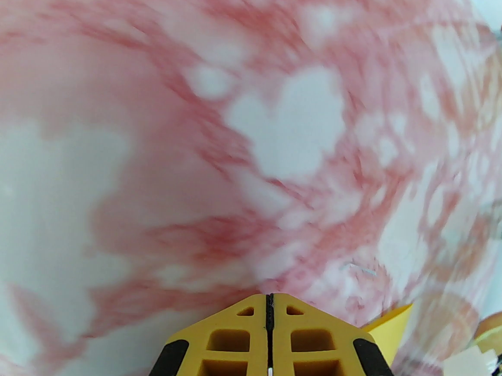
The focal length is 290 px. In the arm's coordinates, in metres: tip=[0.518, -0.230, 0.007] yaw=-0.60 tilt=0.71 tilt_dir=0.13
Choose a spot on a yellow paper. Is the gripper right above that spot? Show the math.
Yellow paper: pixel (386, 329)
Spot straight below the gripper: (252, 296)
Offset right in the picture ≈ 0.093 m
Offset up in the picture ≈ -0.058 m
Picture right, in the arm's axes = (cos(yaw), sin(yaw)) = (cos(-0.60), sin(-0.60)) = (0.825, -0.565)
Picture up, in the arm's axes = (-sin(yaw), cos(yaw)) = (0.565, 0.825)
Move = offset right · picture right + offset up · picture up = 0.093 · (0.825, -0.565) + (-0.058) · (0.565, 0.825) = (0.044, -0.100) m
Target = tip + move = (0.518, -0.230) + (0.044, -0.100) = (0.562, -0.330) m
Length of the move = √(0.044² + (-0.100)²) = 0.109 m
Lined up (within 0.02 m)? 0.109 ≥ 0.02, so no
